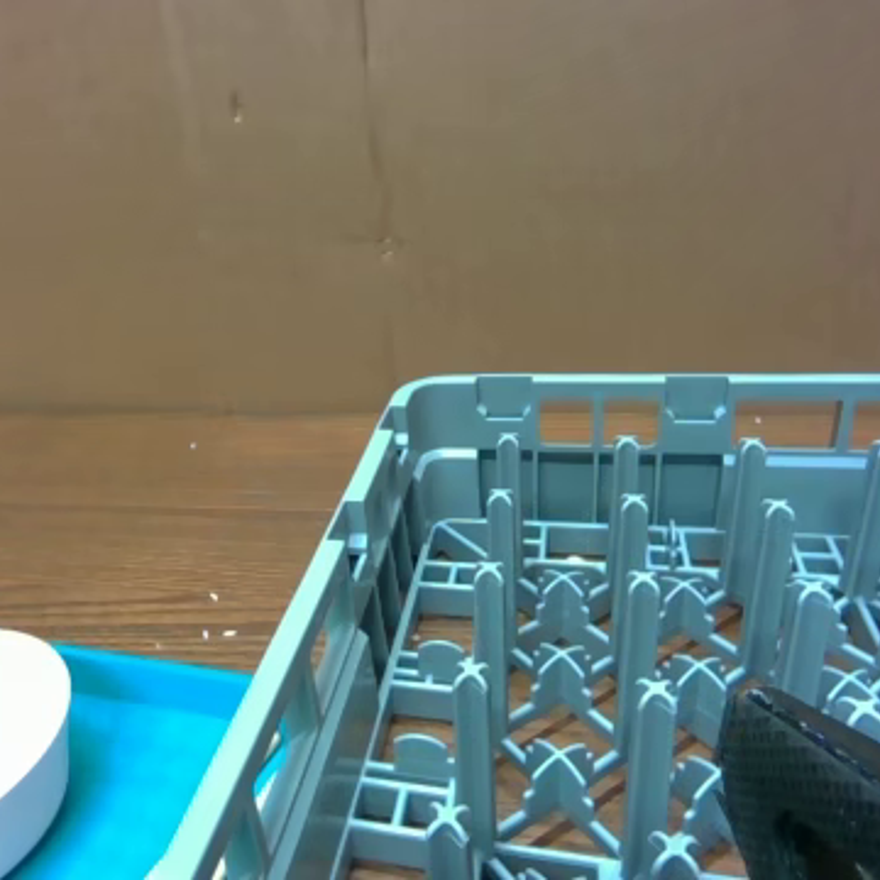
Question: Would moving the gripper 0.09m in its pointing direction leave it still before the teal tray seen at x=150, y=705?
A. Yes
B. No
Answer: A

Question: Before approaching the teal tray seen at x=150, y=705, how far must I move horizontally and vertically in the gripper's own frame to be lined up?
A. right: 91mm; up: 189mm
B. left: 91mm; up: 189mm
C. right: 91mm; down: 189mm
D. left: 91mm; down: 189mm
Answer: D

